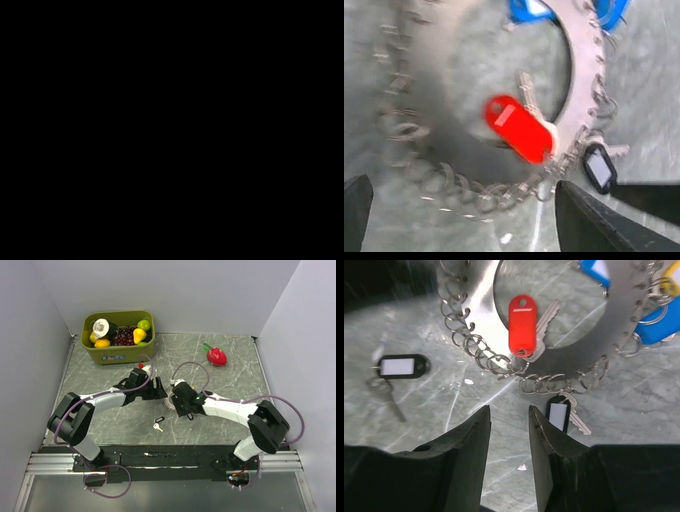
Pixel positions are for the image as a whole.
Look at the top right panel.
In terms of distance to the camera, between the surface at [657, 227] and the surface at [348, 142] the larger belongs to the surface at [657, 227].
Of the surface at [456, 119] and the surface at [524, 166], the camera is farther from the surface at [524, 166].
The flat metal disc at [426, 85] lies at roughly 19.9 cm from the camera.
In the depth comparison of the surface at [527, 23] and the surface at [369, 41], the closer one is the surface at [369, 41].
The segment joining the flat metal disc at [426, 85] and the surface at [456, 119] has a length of 2.5 cm.
